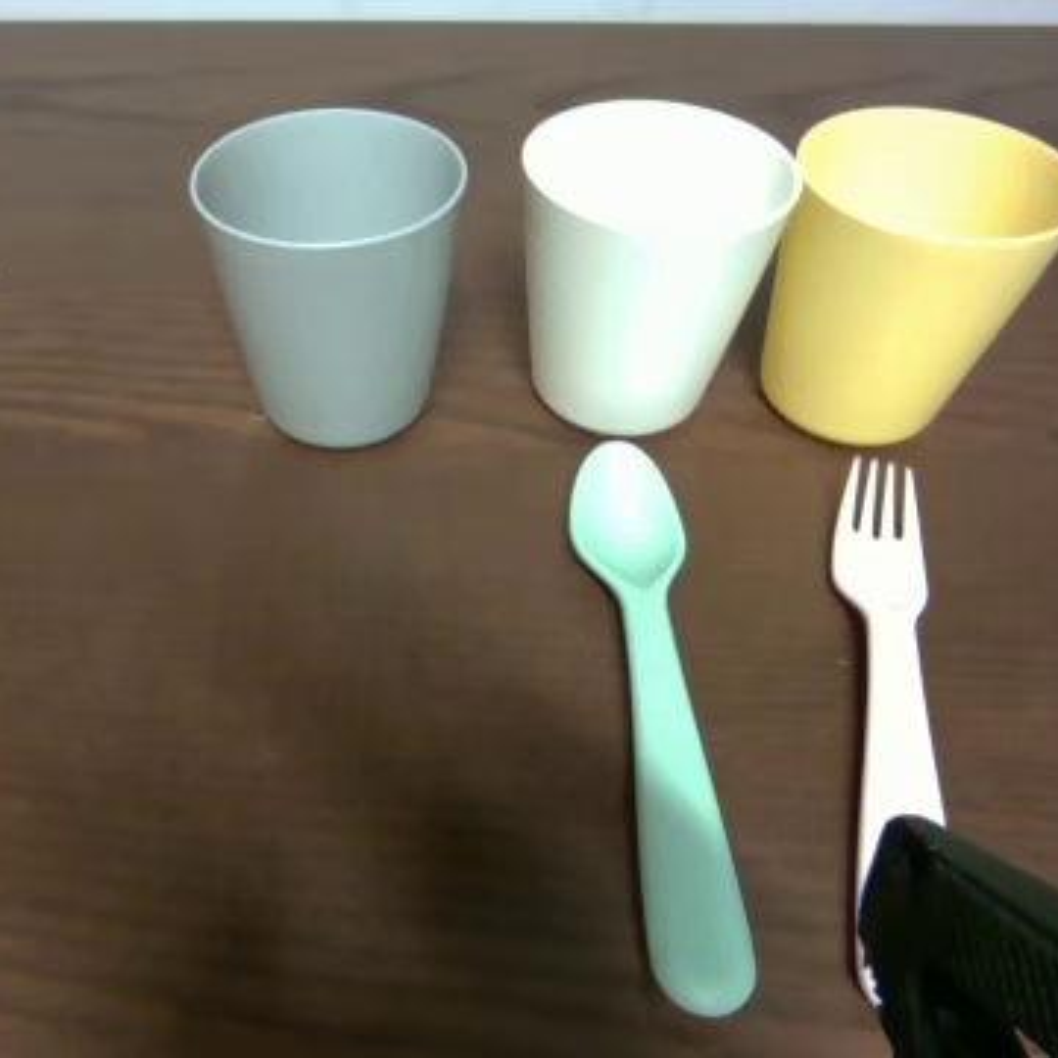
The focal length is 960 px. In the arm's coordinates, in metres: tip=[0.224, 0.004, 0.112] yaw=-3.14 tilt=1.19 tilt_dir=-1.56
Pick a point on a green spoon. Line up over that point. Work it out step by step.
Green spoon: pixel (627, 518)
Going straight down, the gripper lands: below the image
Offset right in the image ~ 0.067 m
Offset up in the image ~ 0.154 m
Image right, in the arm's axes = (cos(yaw), sin(yaw)) = (cos(-3.14), sin(-3.14)) = (-1.000, -0.002)
Image up, in the arm's axes = (-sin(yaw), cos(yaw)) = (0.002, -1.000)
Move = offset right * image right + offset up * image up = 0.067 * (-1.000, -0.002) + 0.154 * (0.002, -1.000) = (-0.067, -0.154) m
New position = tip + move = (0.224, 0.004) + (-0.067, -0.154) = (0.157, -0.150) m
Length of the move = sqrt((-0.067)**2 + (-0.154)**2) = 0.168 m
Lined up to begin with (within 0.02 m)? 0.168 >= 0.02, so no
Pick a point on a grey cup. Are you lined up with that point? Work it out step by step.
Grey cup: pixel (324, 186)
Going straight down, the gripper lands: below the image
Offset right in the image ~ -0.024 m
Offset up in the image ~ 0.244 m
Image right, in the arm's axes = (cos(yaw), sin(yaw)) = (cos(-3.14), sin(-3.14)) = (-1.000, -0.002)
Image up, in the arm's axes = (-sin(yaw), cos(yaw)) = (0.002, -1.000)
Move = offset right * image right + offset up * image up = -0.024 * (-1.000, -0.002) + 0.244 * (0.002, -1.000) = (0.024, -0.244) m
New position = tip + move = (0.224, 0.004) + (0.024, -0.244) = (0.248, -0.240) m
Length of the move = sqrt(0.024**2 + (-0.244)**2) = 0.245 m
Lined up (within 0.02 m)? 0.245 >= 0.02, so no
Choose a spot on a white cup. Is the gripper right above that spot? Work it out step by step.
White cup: pixel (659, 177)
Going straight down, the gripper lands: below the image
Offset right in the image ~ 0.082 m
Offset up in the image ~ 0.250 m
Image right, in the arm's axes = (cos(yaw), sin(yaw)) = (cos(-3.14), sin(-3.14)) = (-1.000, -0.002)
Image up, in the arm's axes = (-sin(yaw), cos(yaw)) = (0.002, -1.000)
Move = offset right * image right + offset up * image up = 0.082 * (-1.000, -0.002) + 0.250 * (0.002, -1.000) = (-0.082, -0.250) m
New position = tip + move = (0.224, 0.004) + (-0.082, -0.250) = (0.142, -0.246) m
Length of the move = sqrt((-0.082)**2 + (-0.250)**2) = 0.263 m
Lined up (within 0.02 m)? 0.263 >= 0.02, so no
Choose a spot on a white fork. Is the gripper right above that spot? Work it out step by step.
White fork: pixel (880, 583)
Going straight down, the gripper lands: below the image
Offset right in the image ~ 0.136 m
Offset up in the image ~ 0.132 m
Image right, in the arm's axes = (cos(yaw), sin(yaw)) = (cos(-3.14), sin(-3.14)) = (-1.000, -0.002)
Image up, in the arm's axes = (-sin(yaw), cos(yaw)) = (0.002, -1.000)
Move = offset right * image right + offset up * image up = 0.136 * (-1.000, -0.002) + 0.132 * (0.002, -1.000) = (-0.136, -0.132) m
New position = tip + move = (0.224, 0.004) + (-0.136, -0.132) = (0.088, -0.128) m
Length of the move = sqrt((-0.136)**2 + (-0.132)**2) = 0.190 m
Lined up (within 0.02 m)? 0.190 >= 0.02, so no
